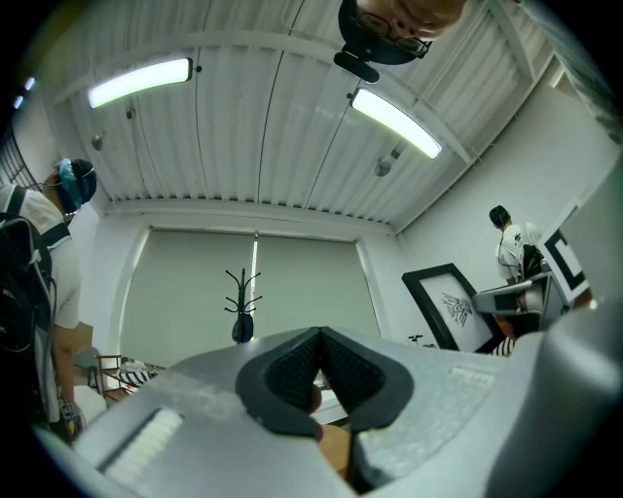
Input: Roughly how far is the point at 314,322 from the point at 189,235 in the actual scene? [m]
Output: 2.145 m
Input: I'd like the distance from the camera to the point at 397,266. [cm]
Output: 243.4 cm
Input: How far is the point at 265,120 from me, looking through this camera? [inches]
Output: 43.4 in
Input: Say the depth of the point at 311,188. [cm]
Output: 193.4 cm
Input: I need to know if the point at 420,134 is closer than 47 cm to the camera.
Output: no
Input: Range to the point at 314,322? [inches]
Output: 68.1 in
